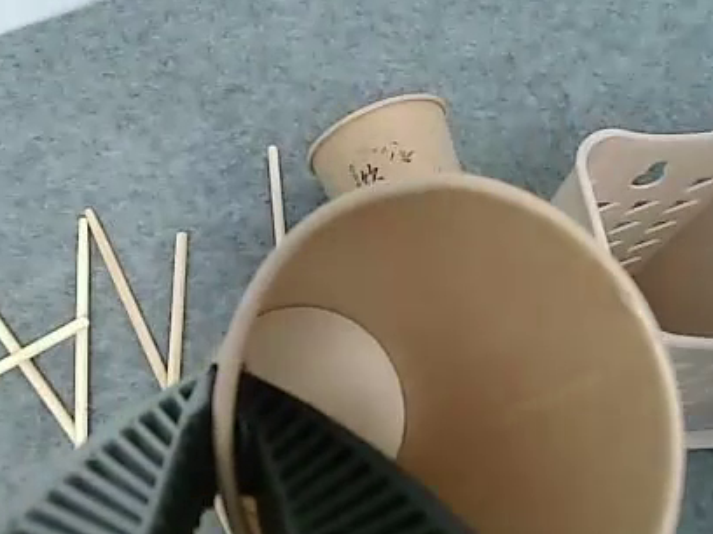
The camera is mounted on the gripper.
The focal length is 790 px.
which of the point at (116, 131) and the paper cup at pixel (493, 405) does the camera see from farther away
point at (116, 131)
which of the point at (612, 9) and the point at (535, 526) does the camera see from farther away
point at (612, 9)
which of the point at (322, 393) and the point at (285, 494) does the camera see from farther away
point at (322, 393)
which of the point at (483, 281) and the point at (373, 402) does the camera see from farther away
point at (373, 402)
what's the real distance the paper cup at pixel (493, 405) to the point at (483, 281)
I need it in centimeters. Leave out the unit.
2.9
Please compute the straight-line distance between the point at (373, 402) and the point at (612, 9). I need it in centimeters. Leave out the unit.
40.7
